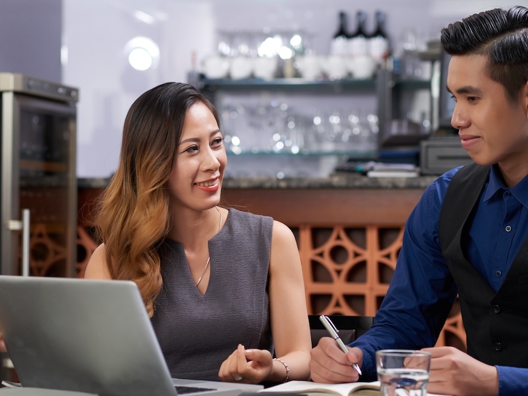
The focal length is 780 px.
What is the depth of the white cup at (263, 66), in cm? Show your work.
Edges: (253, 67), (276, 67)
True span ≈ 16.3 cm
Span in the image = 276 − 253 = 23 px
Depth = focal length × true span / span in the image = 780 × 16.3 / 23 = 552.8 cm
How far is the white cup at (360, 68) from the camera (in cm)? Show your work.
Edges: (348, 65), (376, 65)
True span ≈ 18.3 cm
Span in the image = 376 − 348 = 28 px
Depth = focal length × true span / span in the image = 780 × 18.3 / 28 = 509.8 cm
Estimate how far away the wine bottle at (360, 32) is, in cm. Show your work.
Edges: (360, 10), (358, 55)
True span ≈ 30.6 cm
Span in the image = √((360 − 358)² + (55 − 10)²) = 45 px
Depth = focal length × true span / span in the image = 780 × 30.6 / 45 = 530.4 cm
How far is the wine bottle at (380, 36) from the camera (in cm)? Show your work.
Edges: (379, 10), (379, 61)
True span ≈ 34.7 cm
Span in the image = 61 − 10 = 51 px
Depth = focal length × true span / span in the image = 780 × 34.7 / 51 = 530.7 cm
